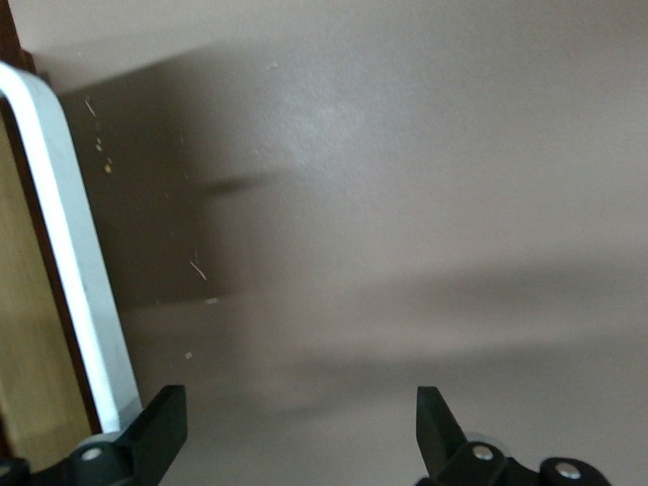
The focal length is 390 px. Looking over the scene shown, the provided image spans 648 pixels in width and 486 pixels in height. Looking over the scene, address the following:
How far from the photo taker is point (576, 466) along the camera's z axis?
0.309 feet

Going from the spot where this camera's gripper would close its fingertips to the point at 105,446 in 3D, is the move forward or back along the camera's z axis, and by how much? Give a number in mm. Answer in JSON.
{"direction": "back", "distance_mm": 55}

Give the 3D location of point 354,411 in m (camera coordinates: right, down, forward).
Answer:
(0.020, 0.117, 0.279)

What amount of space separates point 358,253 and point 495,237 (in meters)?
0.088

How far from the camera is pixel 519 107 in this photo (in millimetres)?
236

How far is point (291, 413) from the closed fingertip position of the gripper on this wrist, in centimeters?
13.9

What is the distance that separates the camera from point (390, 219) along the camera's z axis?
10.15 inches

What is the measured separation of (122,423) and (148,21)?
0.857 ft

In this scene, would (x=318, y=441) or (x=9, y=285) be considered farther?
(x=318, y=441)

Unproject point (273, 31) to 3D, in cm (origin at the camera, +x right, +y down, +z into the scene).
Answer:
(-3.5, -14.1, 25.5)

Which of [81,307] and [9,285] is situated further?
[9,285]

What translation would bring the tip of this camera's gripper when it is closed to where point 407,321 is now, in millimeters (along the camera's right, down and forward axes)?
(64, -12, 100)

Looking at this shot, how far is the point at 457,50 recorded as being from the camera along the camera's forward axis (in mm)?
238

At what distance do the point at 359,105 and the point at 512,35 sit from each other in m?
0.098

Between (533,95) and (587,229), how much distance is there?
0.288ft

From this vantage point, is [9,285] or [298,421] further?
[298,421]

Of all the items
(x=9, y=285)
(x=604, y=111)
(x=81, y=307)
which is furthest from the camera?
(x=604, y=111)

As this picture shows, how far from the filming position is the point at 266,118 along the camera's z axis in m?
0.264

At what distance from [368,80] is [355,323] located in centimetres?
16.0

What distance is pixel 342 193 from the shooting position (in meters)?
0.261

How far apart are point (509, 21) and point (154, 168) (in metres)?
0.251

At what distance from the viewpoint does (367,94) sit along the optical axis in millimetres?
250

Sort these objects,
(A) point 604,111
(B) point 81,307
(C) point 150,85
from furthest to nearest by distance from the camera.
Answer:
(C) point 150,85 → (A) point 604,111 → (B) point 81,307

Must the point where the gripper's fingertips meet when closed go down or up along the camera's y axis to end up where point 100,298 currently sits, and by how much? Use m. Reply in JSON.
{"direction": "up", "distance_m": 0.045}

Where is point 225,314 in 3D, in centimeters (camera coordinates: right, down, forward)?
(-7.5, 4.9, 28.7)

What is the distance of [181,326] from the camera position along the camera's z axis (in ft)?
0.966

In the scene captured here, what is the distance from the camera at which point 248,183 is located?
271 mm
